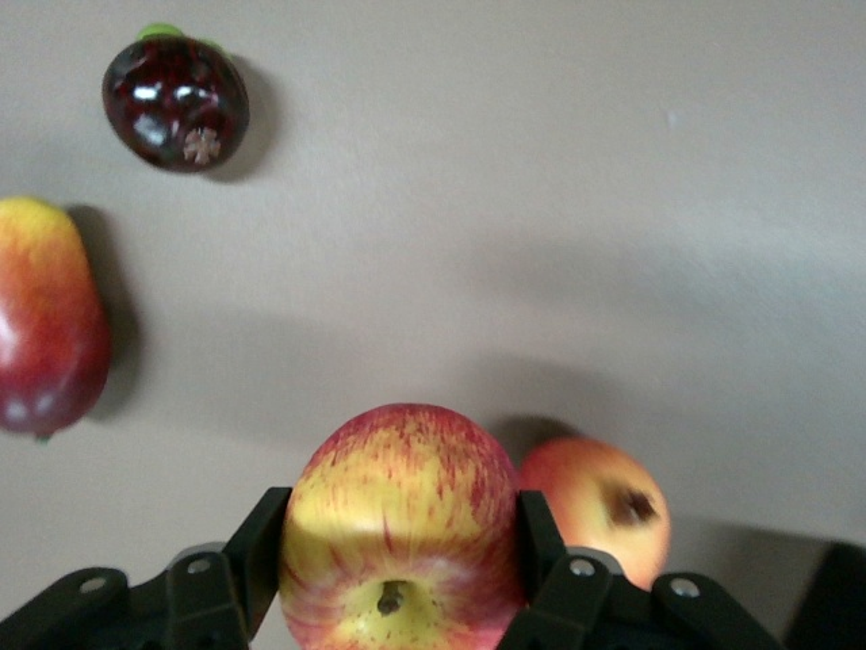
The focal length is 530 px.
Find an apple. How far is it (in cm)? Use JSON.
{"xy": [398, 554], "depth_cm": 11.8}
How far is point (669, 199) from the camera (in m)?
0.266
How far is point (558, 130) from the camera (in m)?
0.263
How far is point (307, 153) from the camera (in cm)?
27.1
